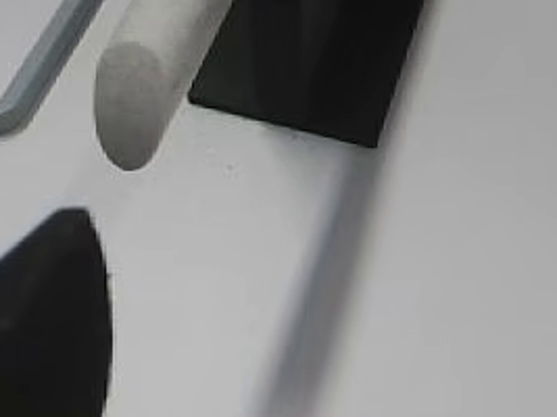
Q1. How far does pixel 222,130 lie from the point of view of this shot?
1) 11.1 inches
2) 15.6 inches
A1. 2)

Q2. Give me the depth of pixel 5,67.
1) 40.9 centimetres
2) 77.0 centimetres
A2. 1)

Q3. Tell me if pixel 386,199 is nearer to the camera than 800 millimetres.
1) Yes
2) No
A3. 1)

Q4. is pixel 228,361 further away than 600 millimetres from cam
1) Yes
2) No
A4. 2)

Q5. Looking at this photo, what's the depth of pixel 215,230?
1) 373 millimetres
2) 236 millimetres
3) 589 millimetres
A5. 1)

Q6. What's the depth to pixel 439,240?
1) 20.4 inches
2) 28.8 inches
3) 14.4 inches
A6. 3)

